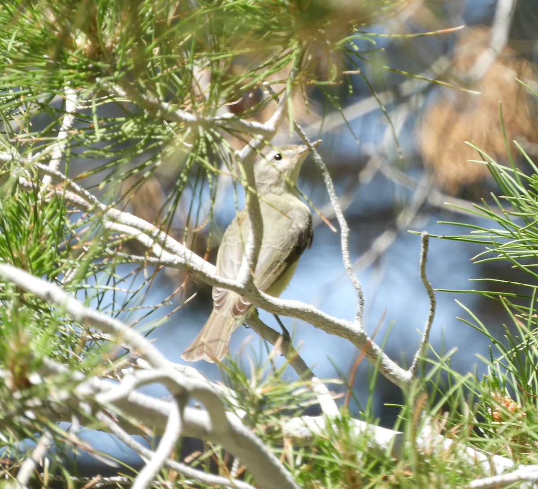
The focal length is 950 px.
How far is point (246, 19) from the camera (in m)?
0.32
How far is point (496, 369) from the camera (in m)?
0.36
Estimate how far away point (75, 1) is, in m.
0.31
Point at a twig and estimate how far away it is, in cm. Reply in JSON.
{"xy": [210, 277], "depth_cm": 36.2}
